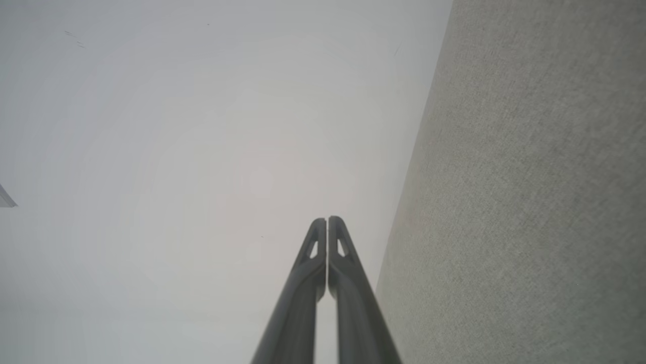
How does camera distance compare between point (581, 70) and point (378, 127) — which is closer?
point (581, 70)

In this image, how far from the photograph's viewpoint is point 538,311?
0.480 feet

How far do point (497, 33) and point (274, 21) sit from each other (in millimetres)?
372

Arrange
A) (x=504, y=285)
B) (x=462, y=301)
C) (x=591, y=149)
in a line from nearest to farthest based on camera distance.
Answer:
(x=591, y=149) → (x=504, y=285) → (x=462, y=301)

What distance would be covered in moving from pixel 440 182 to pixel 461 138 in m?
0.057

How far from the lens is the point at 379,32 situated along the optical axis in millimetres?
460

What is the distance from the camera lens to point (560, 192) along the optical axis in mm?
133

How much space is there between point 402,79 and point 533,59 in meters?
0.373

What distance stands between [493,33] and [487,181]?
120mm

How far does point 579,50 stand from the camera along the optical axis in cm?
12.1

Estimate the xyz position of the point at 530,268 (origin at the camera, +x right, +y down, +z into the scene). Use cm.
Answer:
(13.1, 5.4, 15.3)

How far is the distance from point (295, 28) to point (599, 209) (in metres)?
0.479

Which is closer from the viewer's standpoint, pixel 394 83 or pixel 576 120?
pixel 576 120

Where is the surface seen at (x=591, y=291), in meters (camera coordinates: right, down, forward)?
(0.134, 0.054, 0.117)

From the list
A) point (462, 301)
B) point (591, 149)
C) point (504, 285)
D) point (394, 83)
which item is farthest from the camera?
point (394, 83)

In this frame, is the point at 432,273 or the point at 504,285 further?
the point at 432,273

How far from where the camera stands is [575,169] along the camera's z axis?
0.125 m

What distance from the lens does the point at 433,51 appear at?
0.476 meters

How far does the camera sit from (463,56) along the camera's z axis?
0.803ft

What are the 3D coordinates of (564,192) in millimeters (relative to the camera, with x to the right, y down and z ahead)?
(132, 6, 131)

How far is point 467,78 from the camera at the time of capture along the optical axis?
23.2 centimetres

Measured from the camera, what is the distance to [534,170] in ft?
0.493

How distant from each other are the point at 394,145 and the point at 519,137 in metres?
0.407
